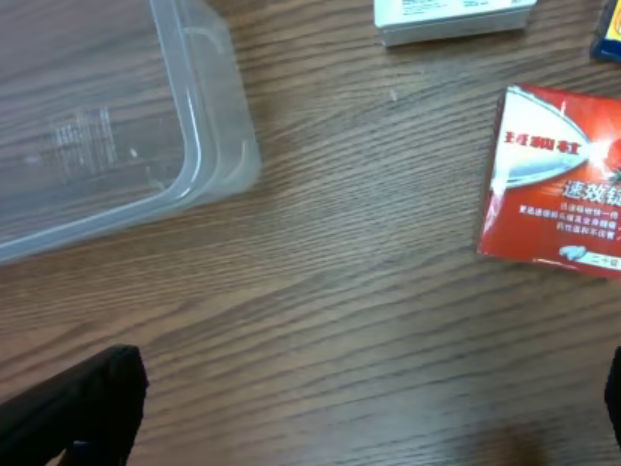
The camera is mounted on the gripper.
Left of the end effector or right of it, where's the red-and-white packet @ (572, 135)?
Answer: right
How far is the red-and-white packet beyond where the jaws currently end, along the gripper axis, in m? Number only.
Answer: 0.16
